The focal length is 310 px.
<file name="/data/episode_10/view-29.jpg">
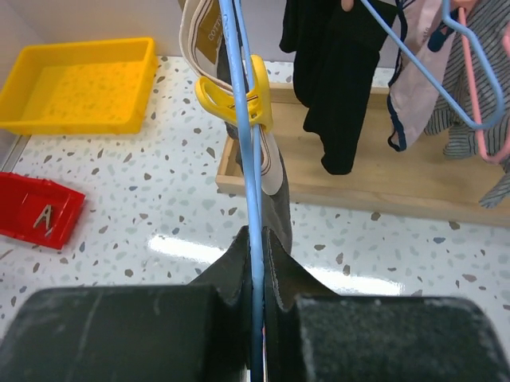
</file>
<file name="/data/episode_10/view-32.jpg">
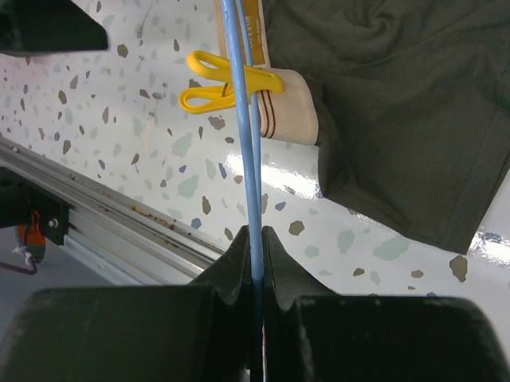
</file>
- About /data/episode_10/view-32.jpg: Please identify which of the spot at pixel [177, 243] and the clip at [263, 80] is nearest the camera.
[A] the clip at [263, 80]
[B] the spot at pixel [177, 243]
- A
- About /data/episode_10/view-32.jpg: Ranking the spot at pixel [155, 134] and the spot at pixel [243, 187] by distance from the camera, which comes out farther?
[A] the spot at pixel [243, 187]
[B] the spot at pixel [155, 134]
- B
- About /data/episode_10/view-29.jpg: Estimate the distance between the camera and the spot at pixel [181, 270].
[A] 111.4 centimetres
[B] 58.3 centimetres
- B
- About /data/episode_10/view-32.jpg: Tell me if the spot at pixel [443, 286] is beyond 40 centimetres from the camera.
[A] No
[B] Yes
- A
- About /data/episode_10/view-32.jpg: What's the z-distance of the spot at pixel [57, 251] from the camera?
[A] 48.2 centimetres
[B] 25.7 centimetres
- A
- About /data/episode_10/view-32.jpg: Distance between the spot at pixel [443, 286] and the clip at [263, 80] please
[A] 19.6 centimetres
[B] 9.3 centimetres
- A
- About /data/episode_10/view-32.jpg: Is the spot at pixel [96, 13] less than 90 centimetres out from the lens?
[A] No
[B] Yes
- B
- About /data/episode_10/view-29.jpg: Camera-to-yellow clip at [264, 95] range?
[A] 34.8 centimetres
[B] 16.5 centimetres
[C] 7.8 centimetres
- B
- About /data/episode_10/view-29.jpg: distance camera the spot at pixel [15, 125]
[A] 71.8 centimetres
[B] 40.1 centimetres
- A
